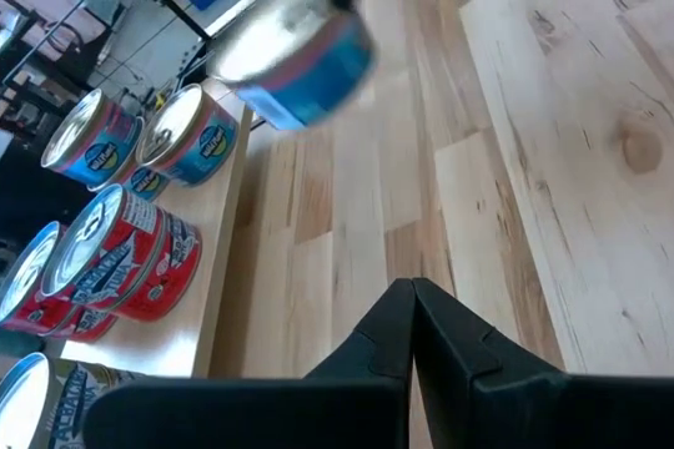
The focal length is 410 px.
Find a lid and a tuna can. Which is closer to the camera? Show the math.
Lid: at (80, 117), depth ≈ 36.6 cm
Tuna can: at (293, 57), depth ≈ 18.3 cm
Depths: 18.3 < 36.6
Closer to the camera: tuna can
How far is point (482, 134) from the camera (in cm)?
26.6
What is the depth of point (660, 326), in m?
0.17
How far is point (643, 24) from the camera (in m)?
0.24
